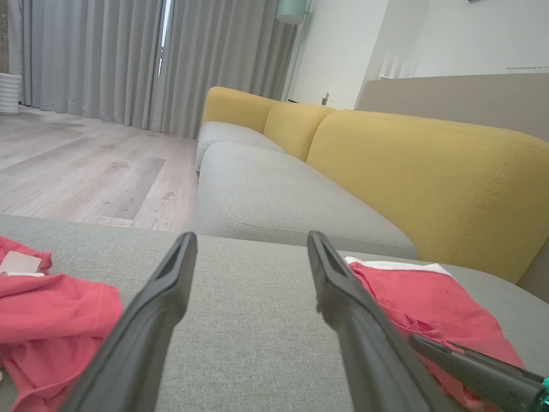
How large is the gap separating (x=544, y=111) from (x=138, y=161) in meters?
2.094

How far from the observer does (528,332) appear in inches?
15.52

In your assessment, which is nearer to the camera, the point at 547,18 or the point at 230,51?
the point at 547,18

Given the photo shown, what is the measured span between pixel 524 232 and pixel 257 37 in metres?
3.349

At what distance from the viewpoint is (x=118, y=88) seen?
3084mm

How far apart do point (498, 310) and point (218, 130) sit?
6.011 feet

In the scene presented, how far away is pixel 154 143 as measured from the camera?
2.672 m

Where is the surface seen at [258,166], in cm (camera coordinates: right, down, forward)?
(-6.0, -14.5, 103.4)

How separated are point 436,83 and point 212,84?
2651mm

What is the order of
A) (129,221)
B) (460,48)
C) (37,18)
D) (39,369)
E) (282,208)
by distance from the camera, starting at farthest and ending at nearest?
(37,18)
(460,48)
(129,221)
(282,208)
(39,369)

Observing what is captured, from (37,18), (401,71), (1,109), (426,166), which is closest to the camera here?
(426,166)

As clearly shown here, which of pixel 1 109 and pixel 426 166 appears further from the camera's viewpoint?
pixel 1 109

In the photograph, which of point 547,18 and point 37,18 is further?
point 37,18

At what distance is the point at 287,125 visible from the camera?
2097 mm

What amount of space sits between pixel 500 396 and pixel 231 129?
2156mm

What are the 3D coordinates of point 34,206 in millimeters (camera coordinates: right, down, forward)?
(-969, -1, 1032)

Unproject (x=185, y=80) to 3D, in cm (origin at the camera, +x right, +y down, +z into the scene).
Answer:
(-104.6, -147.2, 324.4)

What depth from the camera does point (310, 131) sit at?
1729 mm

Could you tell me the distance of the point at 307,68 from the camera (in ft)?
9.286

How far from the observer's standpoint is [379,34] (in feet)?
5.808

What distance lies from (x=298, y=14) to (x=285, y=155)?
2.087 meters

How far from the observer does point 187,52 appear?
315.5cm

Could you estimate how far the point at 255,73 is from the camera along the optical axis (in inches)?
134.40
